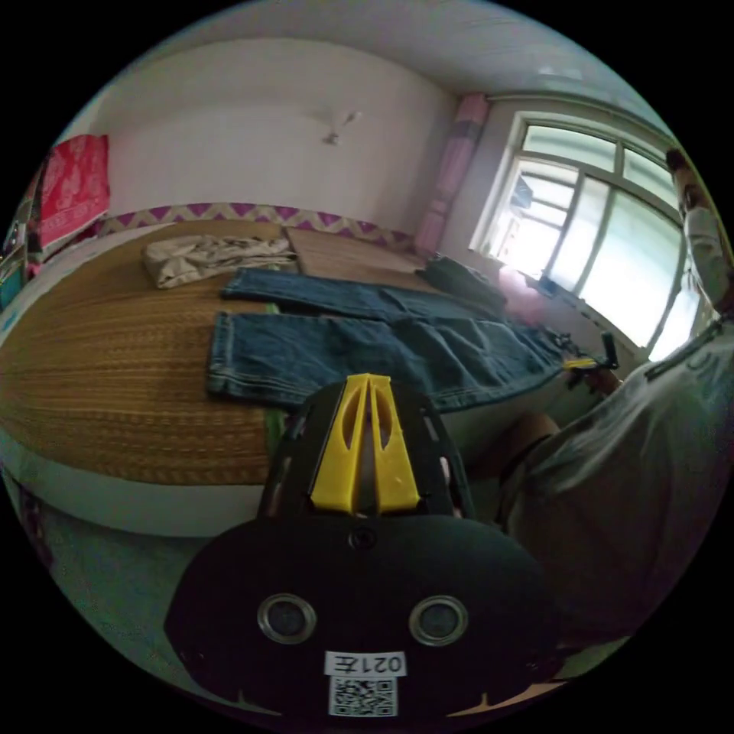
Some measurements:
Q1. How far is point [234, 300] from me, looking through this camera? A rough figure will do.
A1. Approximately 0.36 metres.

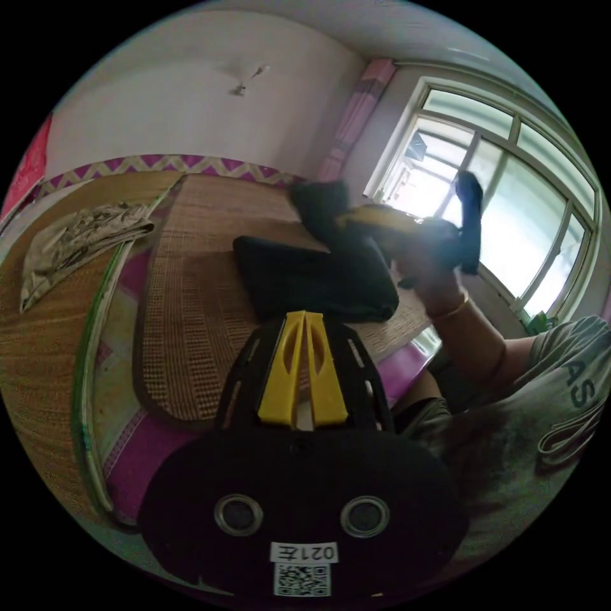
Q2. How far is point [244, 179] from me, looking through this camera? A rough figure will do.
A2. Approximately 1.37 metres.

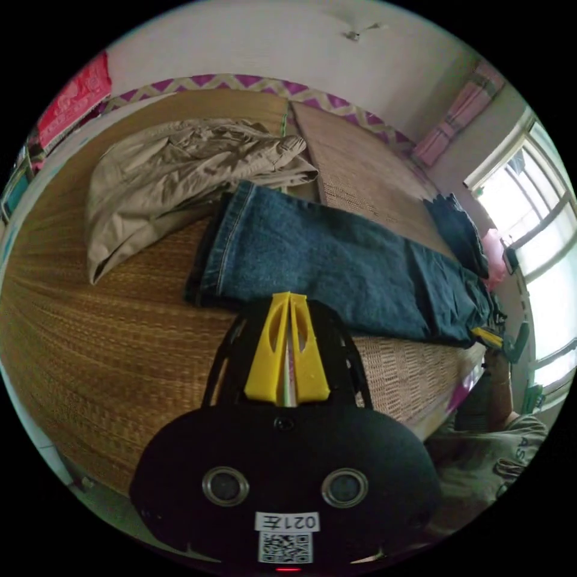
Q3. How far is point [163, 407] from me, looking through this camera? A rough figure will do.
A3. Approximately 0.11 metres.

